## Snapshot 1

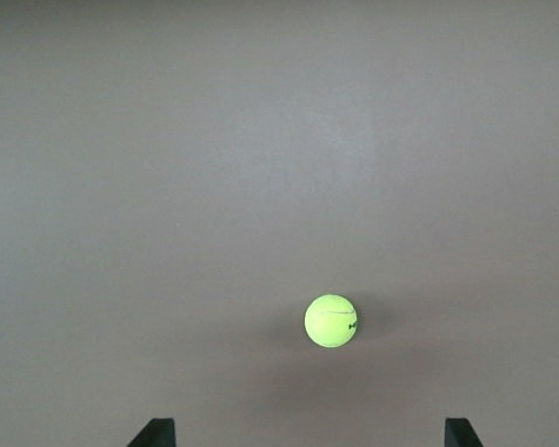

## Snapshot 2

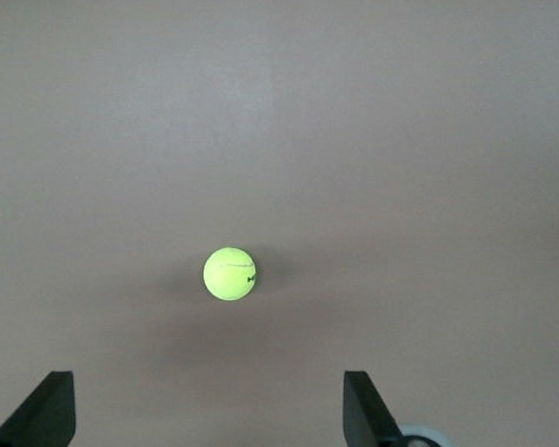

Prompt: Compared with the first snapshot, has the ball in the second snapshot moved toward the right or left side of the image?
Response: Left.

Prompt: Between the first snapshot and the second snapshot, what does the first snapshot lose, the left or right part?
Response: Right.

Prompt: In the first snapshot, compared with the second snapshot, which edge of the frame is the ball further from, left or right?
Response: Left.

